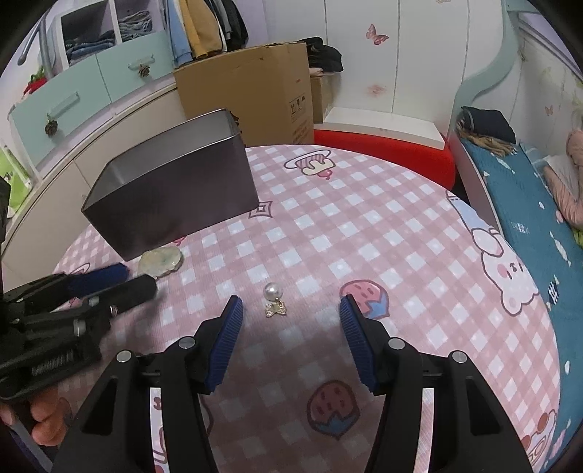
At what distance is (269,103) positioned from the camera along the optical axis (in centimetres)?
64.1

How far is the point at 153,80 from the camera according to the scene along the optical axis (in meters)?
0.627

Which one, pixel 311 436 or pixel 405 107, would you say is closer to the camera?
pixel 311 436

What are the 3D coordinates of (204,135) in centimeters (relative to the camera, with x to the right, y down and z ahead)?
(-9.4, -11.5, 20.7)

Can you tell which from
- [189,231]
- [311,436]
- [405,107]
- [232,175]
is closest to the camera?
[311,436]

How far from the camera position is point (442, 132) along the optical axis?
3.457 feet

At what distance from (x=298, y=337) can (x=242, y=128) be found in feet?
2.691

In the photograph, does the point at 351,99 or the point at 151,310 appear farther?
the point at 351,99

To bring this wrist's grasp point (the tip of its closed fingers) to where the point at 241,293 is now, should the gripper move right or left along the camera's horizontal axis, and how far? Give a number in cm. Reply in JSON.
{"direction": "left", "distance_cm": 3.4}

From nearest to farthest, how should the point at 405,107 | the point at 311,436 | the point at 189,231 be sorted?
1. the point at 311,436
2. the point at 189,231
3. the point at 405,107

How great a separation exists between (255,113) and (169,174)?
684 millimetres

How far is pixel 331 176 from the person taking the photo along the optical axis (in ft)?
0.680

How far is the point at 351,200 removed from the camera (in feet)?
0.604

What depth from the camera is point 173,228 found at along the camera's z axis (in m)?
0.169

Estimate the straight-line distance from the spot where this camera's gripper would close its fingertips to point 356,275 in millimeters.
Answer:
45

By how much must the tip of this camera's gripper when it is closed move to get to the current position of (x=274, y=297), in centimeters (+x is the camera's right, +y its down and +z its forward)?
(-1.2, -0.4, 0.4)

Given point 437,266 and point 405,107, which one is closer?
point 437,266

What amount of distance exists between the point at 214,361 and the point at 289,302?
6.8cm

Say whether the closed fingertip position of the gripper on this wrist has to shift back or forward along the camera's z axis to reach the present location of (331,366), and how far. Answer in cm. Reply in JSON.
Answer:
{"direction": "back", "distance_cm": 2.2}

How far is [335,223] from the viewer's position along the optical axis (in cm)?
17.0

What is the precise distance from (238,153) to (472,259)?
193 millimetres

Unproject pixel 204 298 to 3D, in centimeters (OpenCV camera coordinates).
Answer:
(-5.9, 3.7, 14.1)

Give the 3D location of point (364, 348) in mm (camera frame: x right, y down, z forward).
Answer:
(28, 42, 79)

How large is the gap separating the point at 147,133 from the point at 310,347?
893mm

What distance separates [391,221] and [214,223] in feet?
0.481

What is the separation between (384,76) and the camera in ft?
3.101

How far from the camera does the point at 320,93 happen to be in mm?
906
